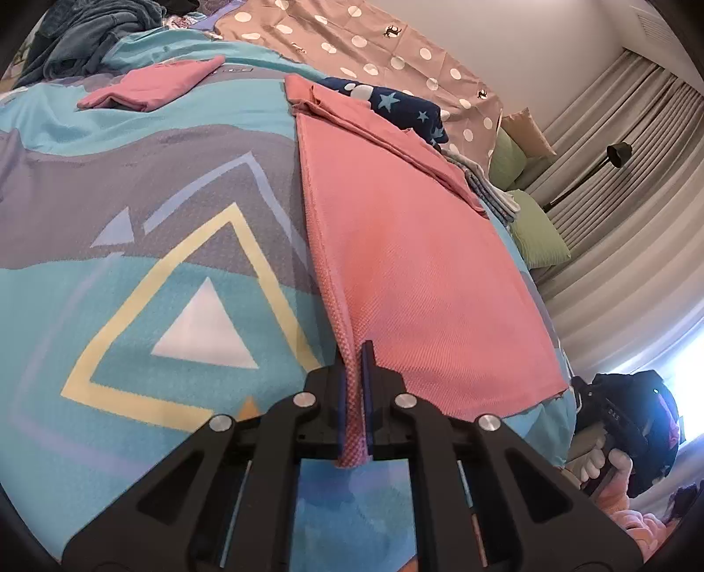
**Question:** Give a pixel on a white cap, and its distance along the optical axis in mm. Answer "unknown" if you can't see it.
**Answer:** unknown

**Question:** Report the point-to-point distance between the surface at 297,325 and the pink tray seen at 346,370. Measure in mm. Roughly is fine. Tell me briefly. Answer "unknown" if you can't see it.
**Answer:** unknown

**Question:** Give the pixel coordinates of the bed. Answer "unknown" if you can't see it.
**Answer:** 132,185

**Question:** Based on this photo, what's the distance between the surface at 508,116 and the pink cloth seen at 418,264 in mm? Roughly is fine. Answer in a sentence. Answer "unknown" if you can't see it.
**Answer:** The distance of the surface at 508,116 from the pink cloth seen at 418,264 is about 1664 mm.

